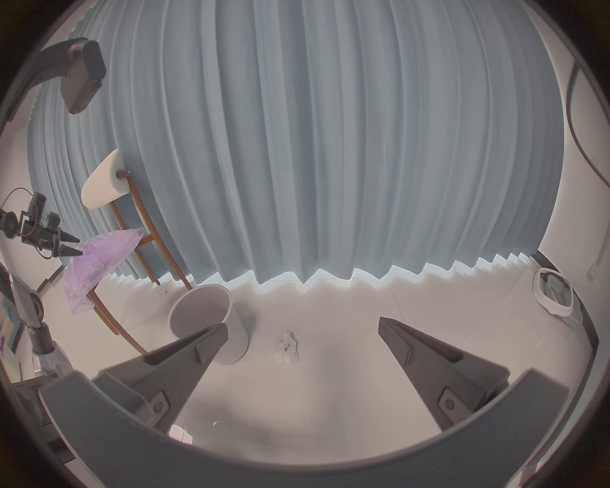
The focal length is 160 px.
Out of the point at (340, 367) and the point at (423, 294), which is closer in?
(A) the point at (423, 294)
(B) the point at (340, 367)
B
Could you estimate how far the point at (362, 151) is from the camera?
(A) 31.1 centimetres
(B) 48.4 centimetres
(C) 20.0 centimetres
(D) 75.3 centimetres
B
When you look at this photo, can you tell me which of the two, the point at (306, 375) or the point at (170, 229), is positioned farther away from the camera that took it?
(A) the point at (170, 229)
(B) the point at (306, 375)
A
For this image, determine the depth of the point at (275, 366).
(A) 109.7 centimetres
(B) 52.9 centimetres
B
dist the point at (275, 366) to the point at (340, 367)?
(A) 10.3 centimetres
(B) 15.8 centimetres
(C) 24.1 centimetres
C
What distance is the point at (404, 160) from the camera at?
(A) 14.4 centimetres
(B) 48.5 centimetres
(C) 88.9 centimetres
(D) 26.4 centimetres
B
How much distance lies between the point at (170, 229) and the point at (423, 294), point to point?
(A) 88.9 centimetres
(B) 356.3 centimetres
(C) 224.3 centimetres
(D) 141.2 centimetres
D
